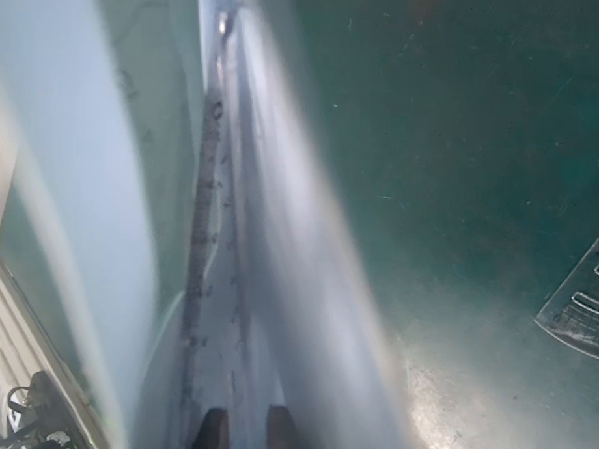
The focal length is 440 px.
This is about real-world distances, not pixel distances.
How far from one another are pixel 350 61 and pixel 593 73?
11.7cm

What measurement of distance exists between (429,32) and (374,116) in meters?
0.05

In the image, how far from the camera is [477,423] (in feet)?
0.80

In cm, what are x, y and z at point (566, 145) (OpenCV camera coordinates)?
(11.9, -3.5, 21.6)

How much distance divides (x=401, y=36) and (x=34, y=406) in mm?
505

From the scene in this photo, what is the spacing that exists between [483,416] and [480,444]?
0.01 m

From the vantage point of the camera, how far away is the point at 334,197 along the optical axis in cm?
27.7

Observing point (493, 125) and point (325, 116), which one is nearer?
point (493, 125)

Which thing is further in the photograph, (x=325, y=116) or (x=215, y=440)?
(x=325, y=116)

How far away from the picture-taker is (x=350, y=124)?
10.58 inches

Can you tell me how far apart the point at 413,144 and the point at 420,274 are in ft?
0.22

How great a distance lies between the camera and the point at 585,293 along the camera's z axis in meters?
0.22

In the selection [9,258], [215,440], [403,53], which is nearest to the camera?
[215,440]

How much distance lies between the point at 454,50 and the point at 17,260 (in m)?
0.53

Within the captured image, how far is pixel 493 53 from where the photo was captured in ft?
0.75

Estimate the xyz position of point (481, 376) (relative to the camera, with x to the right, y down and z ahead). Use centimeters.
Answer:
(8.8, 6.9, 24.0)

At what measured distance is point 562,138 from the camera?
0.711ft

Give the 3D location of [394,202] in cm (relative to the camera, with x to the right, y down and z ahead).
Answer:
(5.2, -1.3, 25.8)

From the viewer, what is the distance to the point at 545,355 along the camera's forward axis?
226 mm

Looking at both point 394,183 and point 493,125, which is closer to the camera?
point 493,125

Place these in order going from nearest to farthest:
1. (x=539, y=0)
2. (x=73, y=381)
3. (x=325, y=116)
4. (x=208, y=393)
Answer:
1. (x=208, y=393)
2. (x=539, y=0)
3. (x=325, y=116)
4. (x=73, y=381)

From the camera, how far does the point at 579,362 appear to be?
220mm

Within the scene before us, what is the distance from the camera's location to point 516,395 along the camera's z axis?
0.23 metres
